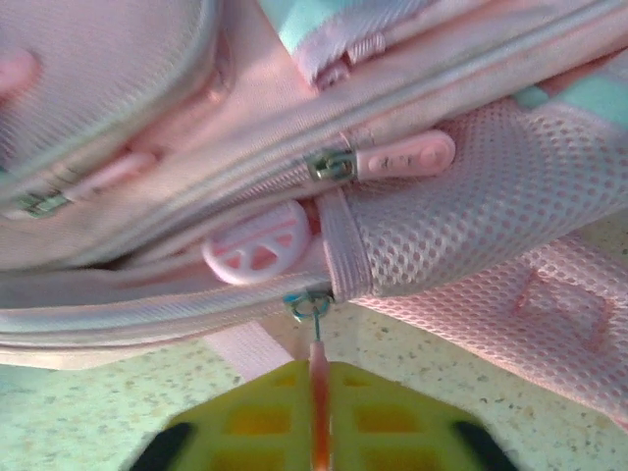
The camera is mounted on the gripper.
**Question:** The surface at x=499, y=433: how much farther than the surface at x=444, y=49? [meters] Digits only.
**Answer:** 0.051

**Question:** Would you say the surface at x=260, y=275 is behind the surface at x=477, y=313, depth-wise, from the camera's view?
**Answer:** Nope

**Question:** Let me know whether the surface at x=379, y=68 is farther from the camera than 0.07 m.
**Answer:** Yep

**Question:** Who's farther from the camera here, the surface at x=153, y=45 or the surface at x=44, y=392?
**Answer:** surface at x=44, y=392

